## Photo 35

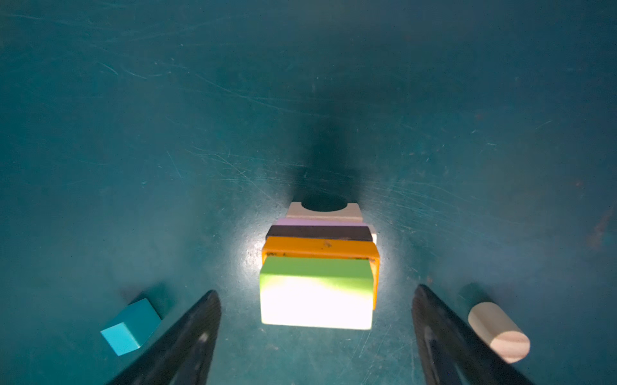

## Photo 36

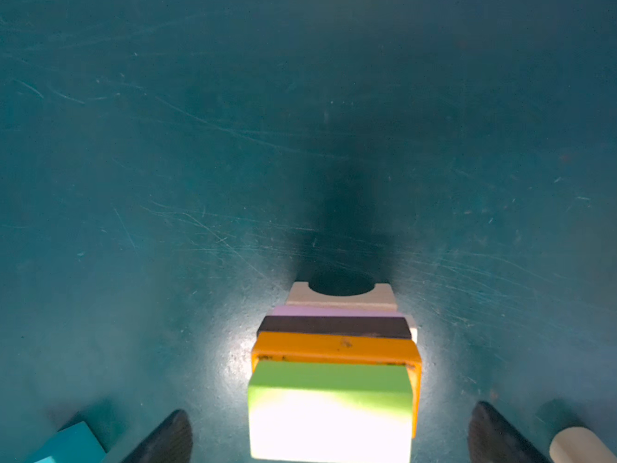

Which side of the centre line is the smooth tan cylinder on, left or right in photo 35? right
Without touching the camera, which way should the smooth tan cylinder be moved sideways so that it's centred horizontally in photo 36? left
